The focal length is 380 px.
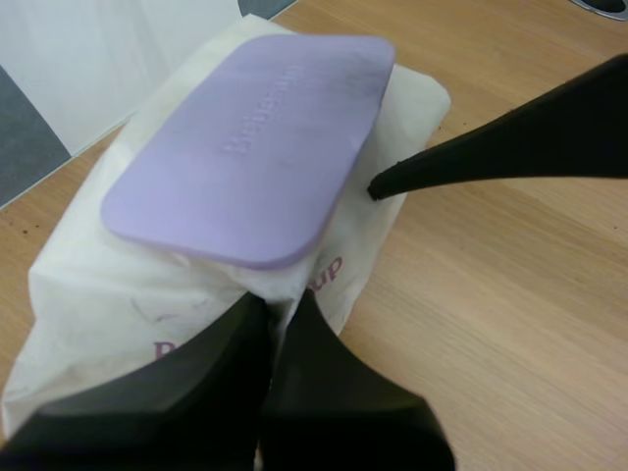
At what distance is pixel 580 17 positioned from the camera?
1.221 ft

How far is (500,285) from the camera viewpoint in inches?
8.01

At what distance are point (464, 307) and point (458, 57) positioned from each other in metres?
0.219

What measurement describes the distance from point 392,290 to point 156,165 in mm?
124

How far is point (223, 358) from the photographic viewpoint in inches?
3.15

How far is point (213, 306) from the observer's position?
12.1cm

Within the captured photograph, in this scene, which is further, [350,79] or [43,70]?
[43,70]

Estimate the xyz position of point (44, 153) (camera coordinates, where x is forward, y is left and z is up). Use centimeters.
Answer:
(19.6, 14.4, 4.2)

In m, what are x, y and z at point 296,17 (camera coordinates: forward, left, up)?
(0.307, 0.020, 0.176)

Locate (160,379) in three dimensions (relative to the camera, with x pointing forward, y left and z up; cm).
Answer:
(6.9, 2.9, -2.7)

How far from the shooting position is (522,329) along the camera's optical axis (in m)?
0.191

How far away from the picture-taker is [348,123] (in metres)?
0.126

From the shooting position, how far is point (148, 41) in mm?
223

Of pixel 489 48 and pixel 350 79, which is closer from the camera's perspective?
pixel 350 79

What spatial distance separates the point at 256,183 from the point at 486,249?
5.98 inches

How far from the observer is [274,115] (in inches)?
5.17

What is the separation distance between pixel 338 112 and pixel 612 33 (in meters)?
0.389

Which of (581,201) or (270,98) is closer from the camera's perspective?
(270,98)

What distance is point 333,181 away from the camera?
0.113 meters

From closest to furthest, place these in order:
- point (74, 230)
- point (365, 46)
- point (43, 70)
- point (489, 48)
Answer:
point (74, 230) < point (365, 46) < point (43, 70) < point (489, 48)

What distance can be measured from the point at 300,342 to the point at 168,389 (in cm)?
3.2

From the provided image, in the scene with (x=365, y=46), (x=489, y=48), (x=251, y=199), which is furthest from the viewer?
(x=489, y=48)

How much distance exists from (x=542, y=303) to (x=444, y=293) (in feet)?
0.177
